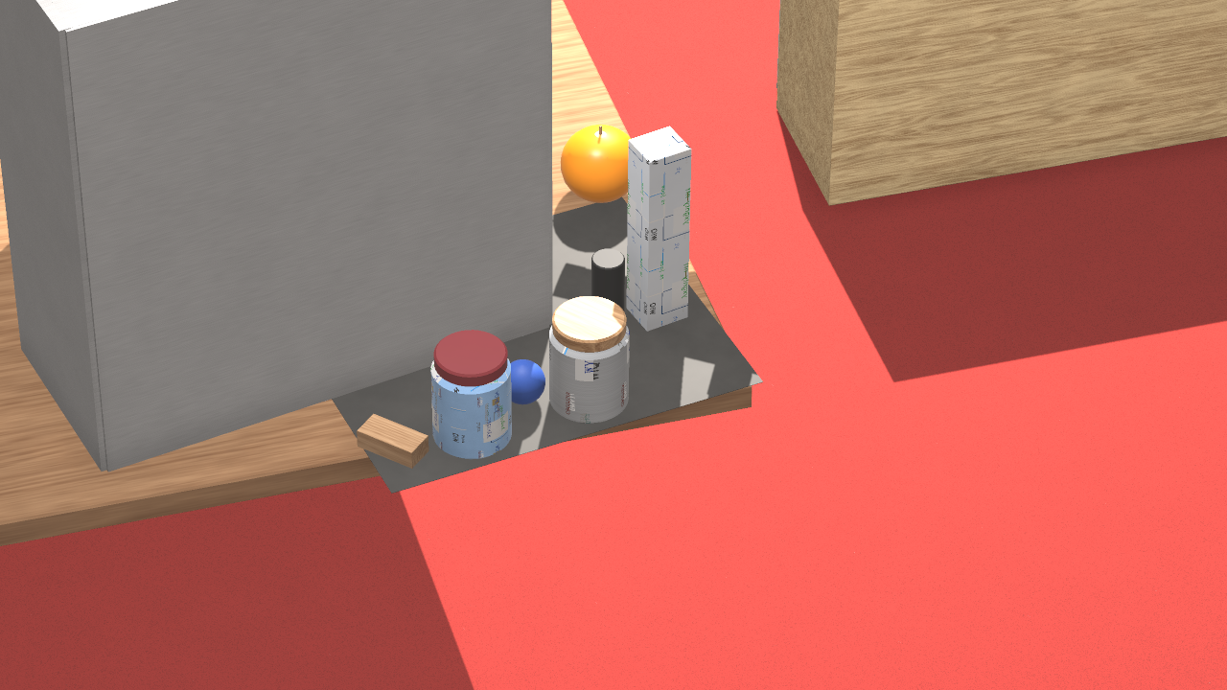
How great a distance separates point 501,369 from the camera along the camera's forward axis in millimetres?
3802

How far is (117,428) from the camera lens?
3.811 metres

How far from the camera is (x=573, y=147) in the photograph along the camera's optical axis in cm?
412.1

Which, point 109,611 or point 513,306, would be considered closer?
point 513,306

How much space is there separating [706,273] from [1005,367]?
39.5 centimetres

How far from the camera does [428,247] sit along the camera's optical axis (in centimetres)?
386.7

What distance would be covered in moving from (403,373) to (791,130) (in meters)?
1.412

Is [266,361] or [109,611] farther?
[109,611]

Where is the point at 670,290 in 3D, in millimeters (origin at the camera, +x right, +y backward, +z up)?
(55, -3983, 52)

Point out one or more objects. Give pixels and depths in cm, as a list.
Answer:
- jar (471, 395): 379.6 cm

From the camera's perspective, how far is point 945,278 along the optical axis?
5046mm

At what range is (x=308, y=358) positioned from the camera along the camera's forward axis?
3.875 m

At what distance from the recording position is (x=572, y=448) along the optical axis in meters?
4.798

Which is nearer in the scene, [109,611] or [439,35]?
[439,35]

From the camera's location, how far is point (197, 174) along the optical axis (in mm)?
3680

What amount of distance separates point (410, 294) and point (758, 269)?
122.4 centimetres

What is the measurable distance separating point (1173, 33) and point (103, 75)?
6.383 ft

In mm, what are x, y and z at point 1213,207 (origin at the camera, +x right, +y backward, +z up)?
(749, -5159, 172)
